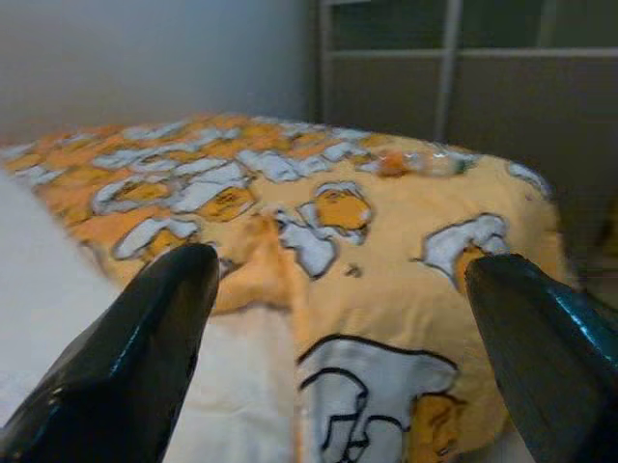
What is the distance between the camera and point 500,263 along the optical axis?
3.62 inches

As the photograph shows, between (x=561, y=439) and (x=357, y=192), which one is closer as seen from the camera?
(x=561, y=439)

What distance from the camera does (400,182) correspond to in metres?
0.811

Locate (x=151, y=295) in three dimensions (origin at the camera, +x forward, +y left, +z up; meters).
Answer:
(0.072, 0.029, -0.012)

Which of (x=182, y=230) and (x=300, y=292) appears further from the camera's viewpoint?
(x=182, y=230)

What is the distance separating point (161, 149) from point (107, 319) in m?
1.115

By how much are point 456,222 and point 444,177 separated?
185mm

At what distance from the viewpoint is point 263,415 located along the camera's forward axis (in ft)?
1.241

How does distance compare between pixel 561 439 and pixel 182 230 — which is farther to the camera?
pixel 182 230

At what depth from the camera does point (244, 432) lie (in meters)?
0.366

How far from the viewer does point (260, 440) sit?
36.8cm

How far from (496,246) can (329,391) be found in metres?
0.431

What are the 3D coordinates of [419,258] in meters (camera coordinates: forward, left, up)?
(0.588, -0.158, -0.041)

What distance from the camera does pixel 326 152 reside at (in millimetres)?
986

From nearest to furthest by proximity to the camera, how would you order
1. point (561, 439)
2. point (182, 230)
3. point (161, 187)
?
point (561, 439), point (182, 230), point (161, 187)

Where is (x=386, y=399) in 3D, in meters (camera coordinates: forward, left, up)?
(0.453, -0.084, -0.192)

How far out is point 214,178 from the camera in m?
0.852

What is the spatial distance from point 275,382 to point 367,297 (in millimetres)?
139

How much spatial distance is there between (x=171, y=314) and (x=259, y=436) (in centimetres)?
34.6

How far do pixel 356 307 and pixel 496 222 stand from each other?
0.427 metres

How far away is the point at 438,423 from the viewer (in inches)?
21.42

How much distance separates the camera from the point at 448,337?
1.704ft

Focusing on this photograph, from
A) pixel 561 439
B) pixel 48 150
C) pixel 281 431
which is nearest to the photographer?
pixel 561 439
